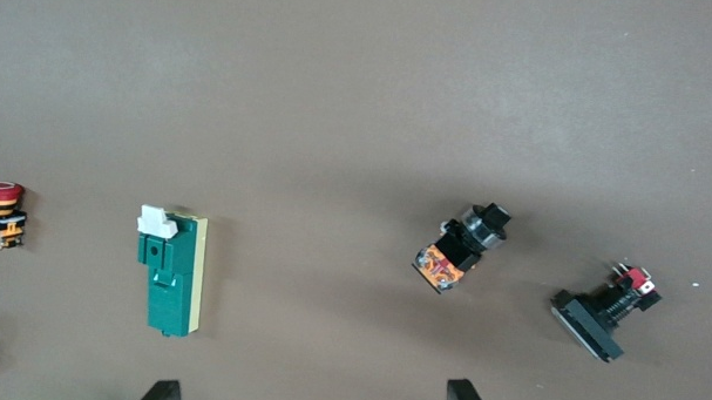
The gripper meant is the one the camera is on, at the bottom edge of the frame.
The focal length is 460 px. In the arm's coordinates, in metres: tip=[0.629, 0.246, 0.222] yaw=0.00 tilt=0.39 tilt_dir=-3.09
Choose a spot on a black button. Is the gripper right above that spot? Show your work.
Black button: pixel (461, 248)
Where the gripper would land: (428, 272)
Gap right in the picture ≈ 0.025 m
Gap up in the picture ≈ 0.021 m
Picture right, in the arm's axes = (cos(yaw), sin(yaw)) = (cos(0.00), sin(0.00)) = (1.000, 0.000)
Picture up, in the arm's axes = (-sin(yaw), cos(yaw)) = (0.000, 1.000)
Move = gap right × picture right + gap up × picture up = 0.025 × (1.000, 0.000) + 0.021 × (0.000, 1.000) = (0.025, 0.021) m
Goal = tip + move = (0.629, 0.246) + (0.025, 0.021) = (0.654, 0.267) m
Length of the move = √(0.025² + 0.021²) = 0.033 m
Lined up (within 0.02 m)? 0.033 ≥ 0.02, so no
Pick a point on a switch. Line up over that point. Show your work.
Switch: pixel (173, 272)
Where the gripper would land: (428, 272)
Gap right in the picture ≈ -0.240 m
Gap up in the picture ≈ -0.016 m
Picture right, in the arm's axes = (cos(yaw), sin(yaw)) = (cos(0.00), sin(0.00)) = (1.000, 0.000)
Picture up, in the arm's axes = (-sin(yaw), cos(yaw)) = (0.000, 1.000)
Move = gap right × picture right + gap up × picture up = -0.240 × (1.000, 0.000) + (-0.016) × (0.000, 1.000) = (-0.240, -0.016) m
Goal = tip + move = (0.629, 0.246) + (-0.240, -0.016) = (0.389, 0.230) m
Length of the move = √((-0.240)² + (-0.016)²) = 0.241 m
Lined up before the move (within 0.02 m)? 0.241 ≥ 0.02, so no
